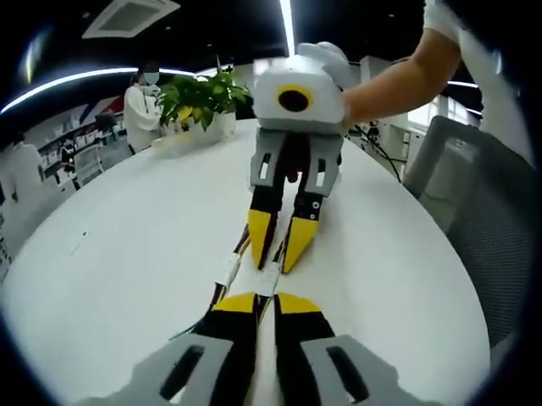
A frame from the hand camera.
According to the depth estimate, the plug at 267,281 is fourteen centimetres from the camera.
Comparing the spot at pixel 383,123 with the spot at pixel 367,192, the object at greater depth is the spot at pixel 383,123.
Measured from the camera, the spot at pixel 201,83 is forty-eight centimetres away.
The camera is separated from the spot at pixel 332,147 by fifteen centimetres.
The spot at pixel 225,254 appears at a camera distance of seventeen centimetres.
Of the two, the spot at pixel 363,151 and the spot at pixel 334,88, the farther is the spot at pixel 363,151.
